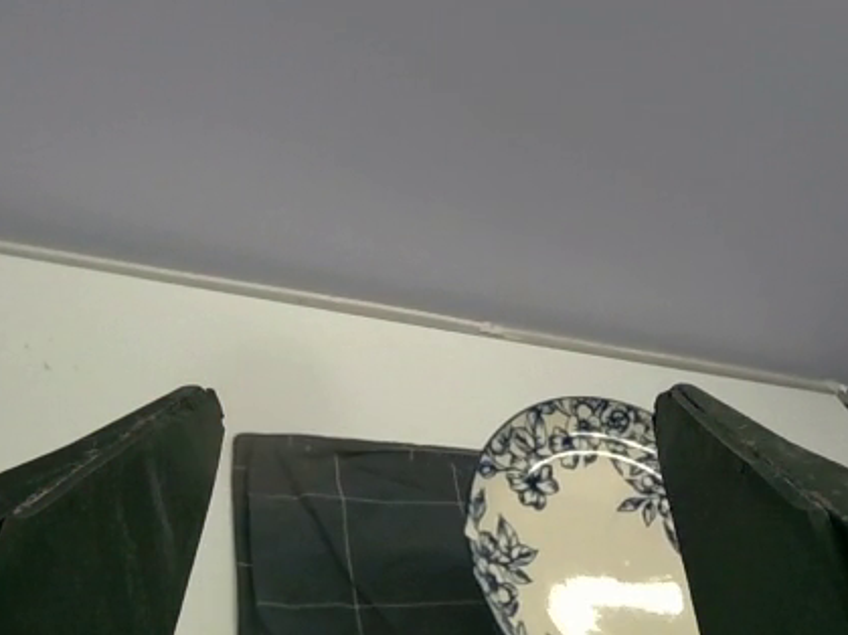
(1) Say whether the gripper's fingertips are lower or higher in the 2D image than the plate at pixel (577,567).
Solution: higher
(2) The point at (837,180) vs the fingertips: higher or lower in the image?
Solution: higher
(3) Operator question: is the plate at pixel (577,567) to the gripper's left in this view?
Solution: no
